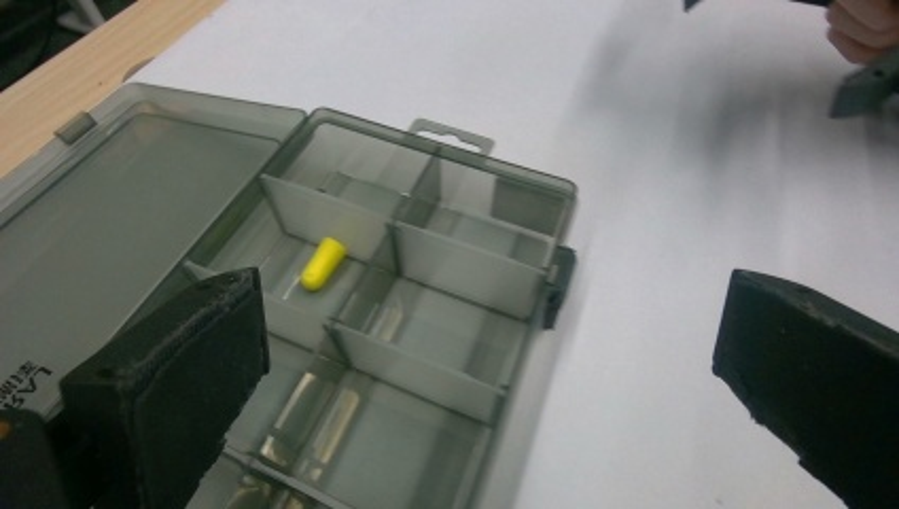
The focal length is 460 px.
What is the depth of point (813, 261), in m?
0.232
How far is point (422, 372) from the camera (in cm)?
16.2
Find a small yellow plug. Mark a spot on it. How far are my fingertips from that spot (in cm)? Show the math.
Where the fingertips would meet: pixel (488, 285), depth ≈ 11.4 cm
Small yellow plug: pixel (329, 255), depth ≈ 21.1 cm
Forward = object depth - fingertip depth = 21.1 - 11.4 = 9.7 cm
Right of the fingertips ≈ -6.5 cm
Down from the fingertips ≈ -0.7 cm
Distance = sqrt(forward^2 + right^2 + down^2) = sqrt(9.7^2 + (-6.5)^2 + (-0.7)^2) = 11.7 cm
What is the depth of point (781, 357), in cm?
7.5
